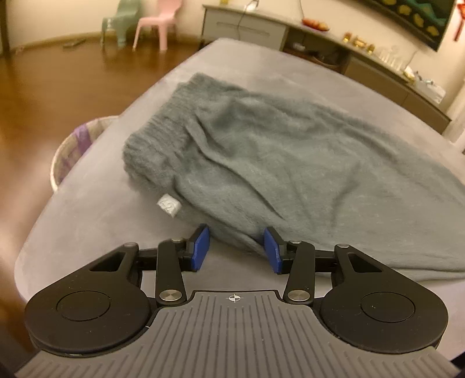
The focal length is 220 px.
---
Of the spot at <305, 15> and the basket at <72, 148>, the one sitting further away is the spot at <305, 15>.
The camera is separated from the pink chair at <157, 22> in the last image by 1.47 metres.
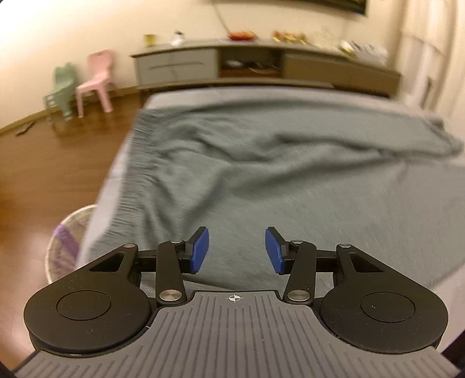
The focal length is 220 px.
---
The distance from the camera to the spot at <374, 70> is 1.36 metres.
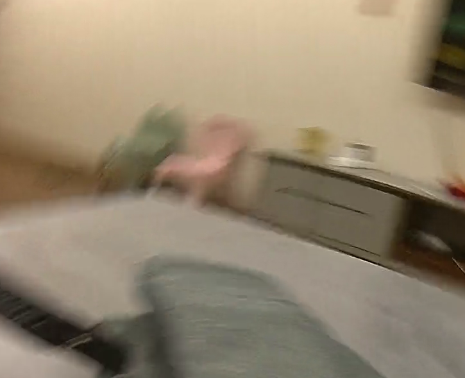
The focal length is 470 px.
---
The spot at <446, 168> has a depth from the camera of 1.86 metres.
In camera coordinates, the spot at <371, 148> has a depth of 2.07 metres.
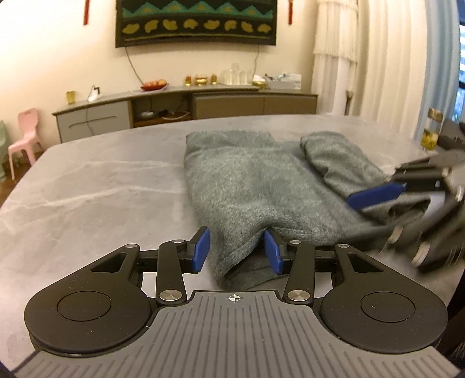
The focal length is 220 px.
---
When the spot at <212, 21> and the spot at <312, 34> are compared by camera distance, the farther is the spot at <312, 34>.
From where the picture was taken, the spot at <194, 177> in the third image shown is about 2.39 metres away.
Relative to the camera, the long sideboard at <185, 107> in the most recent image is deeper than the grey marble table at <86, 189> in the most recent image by 1.44 metres.
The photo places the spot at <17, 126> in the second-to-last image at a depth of 3.74 metres.
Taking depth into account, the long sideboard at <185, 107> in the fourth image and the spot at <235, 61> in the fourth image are 0.65 metres apart.
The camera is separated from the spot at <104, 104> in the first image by 1.08 metres.
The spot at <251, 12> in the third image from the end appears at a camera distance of 1.42 metres.
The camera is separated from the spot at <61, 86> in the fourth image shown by 1.37 metres.
